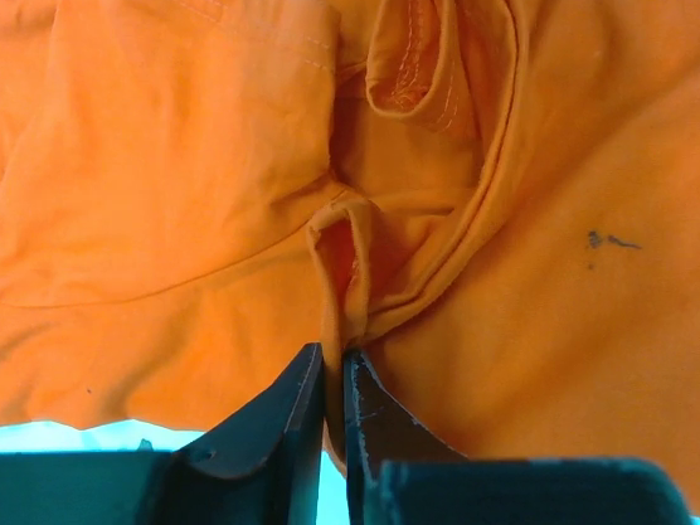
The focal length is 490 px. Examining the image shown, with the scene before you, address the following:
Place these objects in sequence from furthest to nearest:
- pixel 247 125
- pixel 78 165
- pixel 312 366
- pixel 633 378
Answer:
pixel 78 165
pixel 247 125
pixel 633 378
pixel 312 366

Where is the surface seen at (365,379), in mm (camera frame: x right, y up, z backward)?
(4, -27, -111)

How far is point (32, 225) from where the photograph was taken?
23.6 cm

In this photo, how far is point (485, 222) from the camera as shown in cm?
15.0

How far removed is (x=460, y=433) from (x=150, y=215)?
151 millimetres

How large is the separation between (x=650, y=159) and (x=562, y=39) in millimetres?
45

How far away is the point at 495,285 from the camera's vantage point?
0.155 meters

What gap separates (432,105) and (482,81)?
0.021 metres

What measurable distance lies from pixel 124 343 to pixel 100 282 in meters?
0.030

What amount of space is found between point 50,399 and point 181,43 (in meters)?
0.171

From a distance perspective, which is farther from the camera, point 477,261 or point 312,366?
point 477,261

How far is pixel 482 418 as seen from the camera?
0.155 metres

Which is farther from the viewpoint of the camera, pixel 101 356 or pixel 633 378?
pixel 101 356

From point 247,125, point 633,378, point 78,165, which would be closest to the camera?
point 633,378

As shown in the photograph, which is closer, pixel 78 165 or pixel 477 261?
pixel 477 261

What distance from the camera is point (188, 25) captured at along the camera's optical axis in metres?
0.197

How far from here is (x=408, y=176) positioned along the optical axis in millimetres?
175

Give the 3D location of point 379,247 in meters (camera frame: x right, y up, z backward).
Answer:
(0.010, 0.005, -0.159)

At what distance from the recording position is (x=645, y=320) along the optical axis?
0.142 m

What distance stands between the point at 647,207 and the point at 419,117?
0.239ft

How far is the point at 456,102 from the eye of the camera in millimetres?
152

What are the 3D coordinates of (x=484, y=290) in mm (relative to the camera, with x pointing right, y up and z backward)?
(43, -9, -157)

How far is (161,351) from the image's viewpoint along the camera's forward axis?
0.687ft
